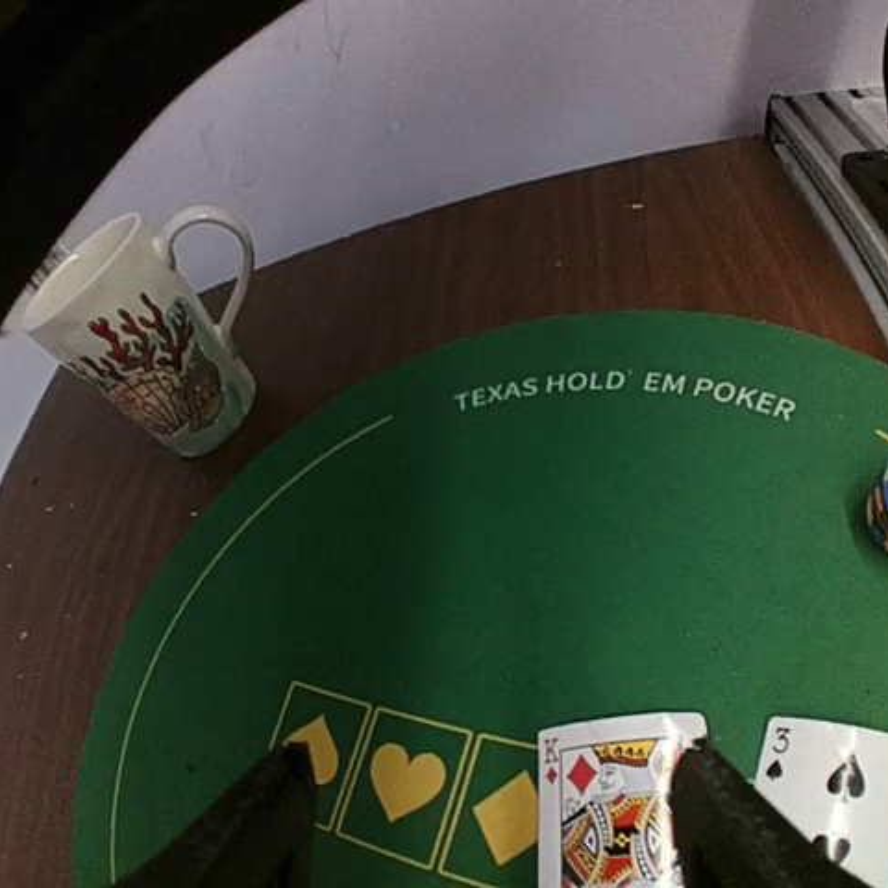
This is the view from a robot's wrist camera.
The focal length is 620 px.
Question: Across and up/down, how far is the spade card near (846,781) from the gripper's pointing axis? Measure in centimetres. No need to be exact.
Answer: Right by 11 centimetres, down by 7 centimetres

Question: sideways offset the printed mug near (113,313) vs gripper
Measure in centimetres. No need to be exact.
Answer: Left by 20 centimetres

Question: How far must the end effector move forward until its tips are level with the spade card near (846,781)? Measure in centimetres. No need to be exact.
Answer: Approximately 4 centimetres

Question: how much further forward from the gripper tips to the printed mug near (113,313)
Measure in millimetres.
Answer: Approximately 217 millimetres

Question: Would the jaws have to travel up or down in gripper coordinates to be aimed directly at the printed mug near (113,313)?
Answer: Up

